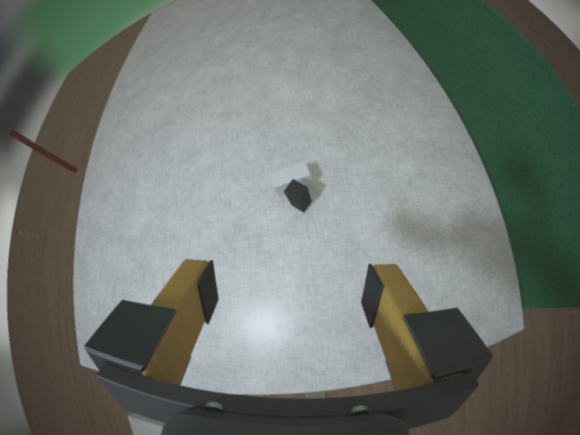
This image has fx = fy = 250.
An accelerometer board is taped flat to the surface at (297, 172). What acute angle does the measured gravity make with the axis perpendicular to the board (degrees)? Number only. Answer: 1
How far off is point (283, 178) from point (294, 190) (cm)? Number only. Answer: 4.6
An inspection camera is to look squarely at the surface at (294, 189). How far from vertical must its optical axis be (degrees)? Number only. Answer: 1
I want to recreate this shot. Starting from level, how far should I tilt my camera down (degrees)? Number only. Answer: 70
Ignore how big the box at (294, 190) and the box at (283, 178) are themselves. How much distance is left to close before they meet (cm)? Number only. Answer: 0.7
